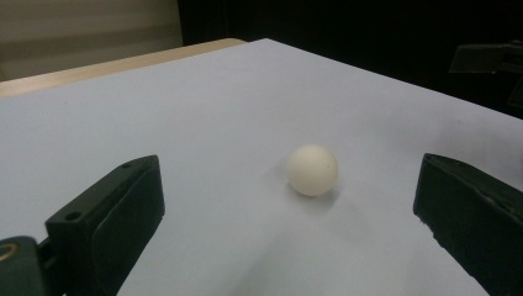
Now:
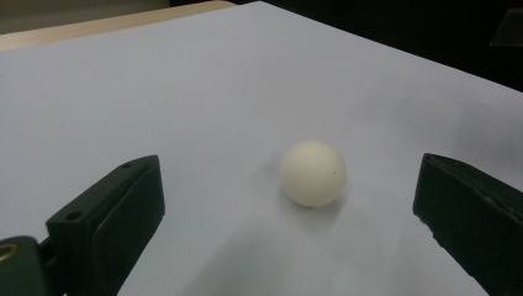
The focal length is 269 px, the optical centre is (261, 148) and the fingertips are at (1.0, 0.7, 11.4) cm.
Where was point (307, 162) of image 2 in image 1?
[308, 159]
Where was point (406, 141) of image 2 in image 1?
[394, 149]
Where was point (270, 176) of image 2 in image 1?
[278, 176]
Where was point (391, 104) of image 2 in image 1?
[380, 120]
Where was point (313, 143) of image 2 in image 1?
[312, 147]
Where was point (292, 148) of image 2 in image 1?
[295, 152]
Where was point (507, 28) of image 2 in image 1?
[460, 60]
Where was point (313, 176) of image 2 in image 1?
[312, 171]
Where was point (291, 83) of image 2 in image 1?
[294, 105]
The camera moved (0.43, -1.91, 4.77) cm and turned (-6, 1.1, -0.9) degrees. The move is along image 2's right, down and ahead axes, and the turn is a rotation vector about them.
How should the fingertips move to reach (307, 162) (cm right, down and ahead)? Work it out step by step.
In image 1: (308, 159)
Lens distortion: small
Corrected for the turn = (308, 159) rotated by (6, -1.1, 0.9) degrees = (303, 132)
Parallax in y = 132 - 162 = -30 px
Pixels from centre = 132 - 148 = -16 px
Depth = (focal length · move down - pixels from centre · move ahead) / parallax = (269 · (-1.91) - (-16) · 4.77) / (-30) = (-513.79 - (-76.32)) / (-30) = -437.47 / (-30) = 14.6 cm
Right of the camera = (x - centre x) · depth / focal length = (307 - 261) · 14.6 / 269 = 2.5 cm
Down from the camera = (y - centre y) · depth / focal length = (162 - 148) · 14.6 / 269 = 0.8 cm
Offset = (right, down, depth) - fingertips = (2.5, 0.8, 14.6) - (1.0, 0.7, 11.4) = (1.5, 0.1, 3.2) cm
If I closed now, would that point be between the fingertips? no
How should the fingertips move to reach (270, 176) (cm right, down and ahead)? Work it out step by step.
In image 1: (278, 176)
Lens distortion: small
Corrected for the turn = (278, 176) rotated by (6, -1.1, 0.9) degrees = (273, 148)
Parallax in y = 148 - 176 = -28 px
Pixels from centre = 148 - 148 = 0 px
Depth = (focal length · move down - pixels from centre · move ahead) / parallax = (269 · (-1.91) - 0 · 4.77) / (-28) = (-513.79 - 0) / (-28) = -513.79 / (-28) = 18.3 cm
Right of the camera = (x - centre x) · depth / focal length = (270 - 261) · 18.3 / 269 = 0.6 cm
Down from the camera = (y - centre y) · depth / focal length = (176 - 148) · 18.3 / 269 = 1.9 cm
Offset = (right, down, depth) - fingertips = (0.6, 1.9, 18.3) - (1.0, 0.7, 11.4) = (-0.4, 1.2, 6.9) cm
If I closed now, would that point be between the fingertips? no
